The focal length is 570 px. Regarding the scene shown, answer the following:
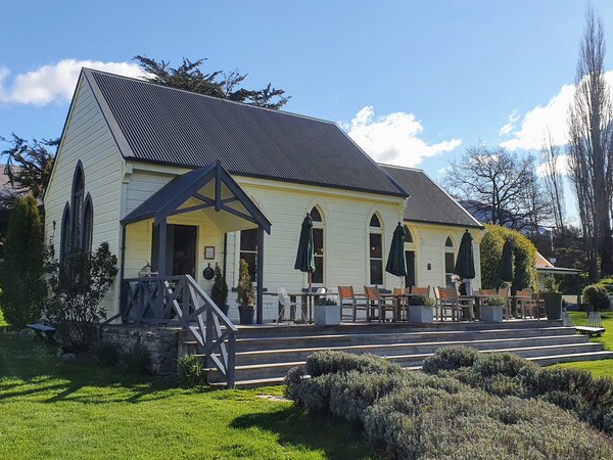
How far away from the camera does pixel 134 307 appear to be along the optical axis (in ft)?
44.3

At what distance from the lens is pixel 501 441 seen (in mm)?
4551

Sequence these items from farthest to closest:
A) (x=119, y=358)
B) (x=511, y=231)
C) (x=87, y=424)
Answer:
(x=511, y=231) → (x=119, y=358) → (x=87, y=424)

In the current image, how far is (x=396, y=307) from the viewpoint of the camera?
1546cm

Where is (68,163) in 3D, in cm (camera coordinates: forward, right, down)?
(1897, -801, -226)

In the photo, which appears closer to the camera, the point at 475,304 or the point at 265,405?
the point at 265,405

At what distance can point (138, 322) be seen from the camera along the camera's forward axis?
13125mm

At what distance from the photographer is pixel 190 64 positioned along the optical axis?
40.2 meters

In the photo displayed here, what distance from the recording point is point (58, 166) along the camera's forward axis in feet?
66.0

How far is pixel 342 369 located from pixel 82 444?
3.54 m

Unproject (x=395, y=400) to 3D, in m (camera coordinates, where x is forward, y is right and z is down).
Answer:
(6.24, 0.98, 1.86)

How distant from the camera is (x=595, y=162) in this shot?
1717 inches

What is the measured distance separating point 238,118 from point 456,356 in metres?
13.0

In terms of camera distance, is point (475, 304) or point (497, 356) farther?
point (475, 304)

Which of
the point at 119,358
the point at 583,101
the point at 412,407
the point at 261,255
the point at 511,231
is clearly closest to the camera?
the point at 412,407

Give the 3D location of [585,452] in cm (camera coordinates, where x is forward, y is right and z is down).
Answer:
(421, 204, 163)

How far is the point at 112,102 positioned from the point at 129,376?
30.1 feet

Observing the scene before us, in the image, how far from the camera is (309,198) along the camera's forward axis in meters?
17.9

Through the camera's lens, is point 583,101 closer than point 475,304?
No

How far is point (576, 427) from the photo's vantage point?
5.09 metres

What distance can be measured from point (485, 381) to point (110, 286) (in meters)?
10.1

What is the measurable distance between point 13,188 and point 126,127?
76.3 ft

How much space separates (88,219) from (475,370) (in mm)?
12734
